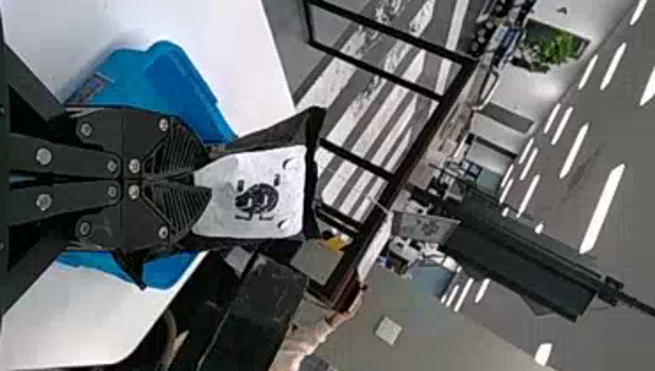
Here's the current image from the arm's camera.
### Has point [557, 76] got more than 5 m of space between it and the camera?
Yes.

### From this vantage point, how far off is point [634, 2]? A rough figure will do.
It's roughly 7.2 m from the lens.

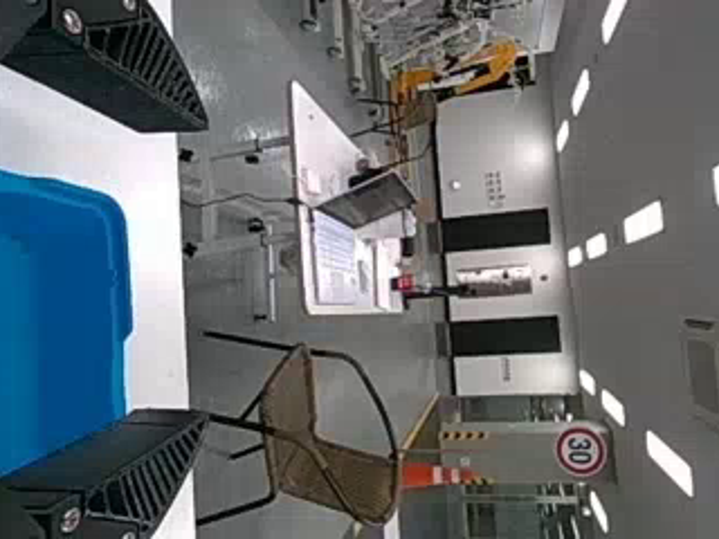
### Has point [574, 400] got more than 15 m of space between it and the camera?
No.

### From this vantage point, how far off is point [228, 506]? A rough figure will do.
It's roughly 2.1 m from the lens.

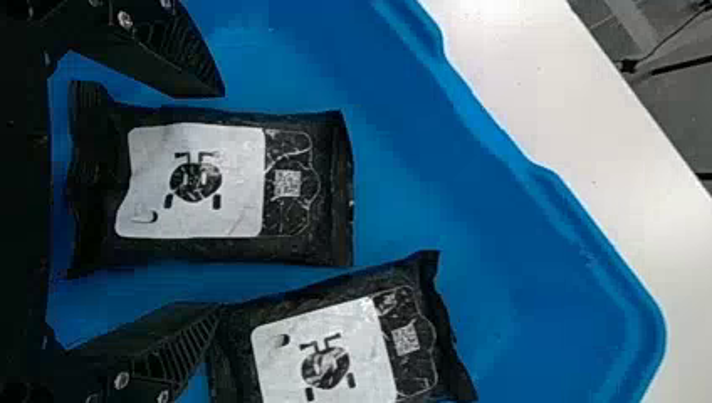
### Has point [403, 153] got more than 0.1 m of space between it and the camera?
Yes.

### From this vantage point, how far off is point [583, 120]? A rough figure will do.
It's roughly 0.3 m from the lens.

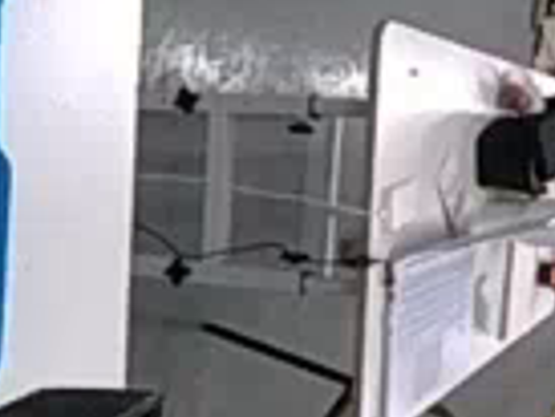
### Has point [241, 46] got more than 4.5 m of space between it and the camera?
No.

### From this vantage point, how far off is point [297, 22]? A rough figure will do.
It's roughly 2.4 m from the lens.

